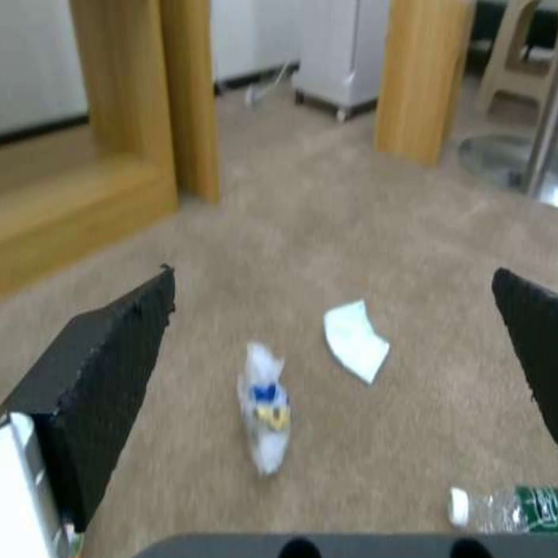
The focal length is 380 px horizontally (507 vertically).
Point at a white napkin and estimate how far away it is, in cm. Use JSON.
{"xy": [355, 344], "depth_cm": 69.0}
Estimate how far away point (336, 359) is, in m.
0.677
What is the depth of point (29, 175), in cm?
89.2
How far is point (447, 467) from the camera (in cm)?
54.5
